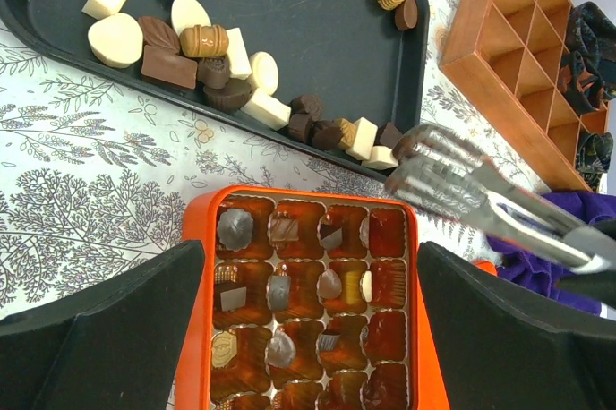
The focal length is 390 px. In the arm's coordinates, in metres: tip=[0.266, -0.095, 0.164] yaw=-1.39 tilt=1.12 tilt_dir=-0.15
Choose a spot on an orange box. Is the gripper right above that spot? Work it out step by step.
Orange box: pixel (199, 222)
Where the gripper would land: (189, 250)
Offset right in the image ≈ -0.006 m (measured parallel to the ground, though from here the point appears right of the landing spot)
Offset up in the image ≈ 0.017 m
Image right, in the arm's axes = (cos(yaw), sin(yaw)) = (cos(-1.39), sin(-1.39)) = (0.180, -0.984)
Image up, in the arm's axes = (-sin(yaw), cos(yaw)) = (0.984, 0.180)
Move = offset right × image right + offset up × image up = -0.006 × (0.180, -0.984) + 0.017 × (0.984, 0.180) = (0.016, 0.009) m
New position = tip + move = (0.266, -0.095) + (0.016, 0.009) = (0.282, -0.086) m
Length of the move = √(0.016² + 0.009²) = 0.018 m
Lined up (within 0.02 m)? 0.018 < 0.02, so yes
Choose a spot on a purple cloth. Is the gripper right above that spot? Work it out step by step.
Purple cloth: pixel (526, 270)
Where the gripper would land: (189, 250)
Offset right in the image ≈ 0.422 m
Offset up in the image ≈ -0.020 m
Image right, in the arm's axes = (cos(yaw), sin(yaw)) = (cos(-1.39), sin(-1.39)) = (0.180, -0.984)
Image up, in the arm's axes = (-sin(yaw), cos(yaw)) = (0.984, 0.180)
Move = offset right × image right + offset up × image up = 0.422 × (0.180, -0.984) + (-0.020) × (0.984, 0.180) = (0.056, -0.419) m
New position = tip + move = (0.266, -0.095) + (0.056, -0.419) = (0.322, -0.514) m
Length of the move = √(0.056² + (-0.419)²) = 0.423 m
Lined up (within 0.02 m)? 0.423 ≥ 0.02, so no
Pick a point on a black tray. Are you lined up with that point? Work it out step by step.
Black tray: pixel (349, 60)
Where the gripper would land: (189, 250)
Offset right in the image ≈ 0.145 m
Offset up in the image ≈ 0.189 m
Image right, in the arm's axes = (cos(yaw), sin(yaw)) = (cos(-1.39), sin(-1.39)) = (0.180, -0.984)
Image up, in the arm's axes = (-sin(yaw), cos(yaw)) = (0.984, 0.180)
Move = offset right × image right + offset up × image up = 0.145 × (0.180, -0.984) + 0.189 × (0.984, 0.180) = (0.212, -0.109) m
New position = tip + move = (0.266, -0.095) + (0.212, -0.109) = (0.478, -0.204) m
Length of the move = √(0.212² + (-0.109)²) = 0.238 m
Lined up (within 0.02 m)? 0.238 ≥ 0.02, so no
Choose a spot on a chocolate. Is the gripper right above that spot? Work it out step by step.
Chocolate: pixel (170, 69)
Where the gripper would land: (189, 250)
Offset right in the image ≈ -0.026 m
Offset up in the image ≈ 0.124 m
Image right, in the arm's axes = (cos(yaw), sin(yaw)) = (cos(-1.39), sin(-1.39)) = (0.180, -0.984)
Image up, in the arm's axes = (-sin(yaw), cos(yaw)) = (0.984, 0.180)
Move = offset right × image right + offset up × image up = -0.026 × (0.180, -0.984) + 0.124 × (0.984, 0.180) = (0.117, 0.048) m
New position = tip + move = (0.266, -0.095) + (0.117, 0.048) = (0.383, -0.047) m
Length of the move = √(0.117² + 0.048²) = 0.126 m
Lined up (within 0.02 m)? 0.126 ≥ 0.02, so no
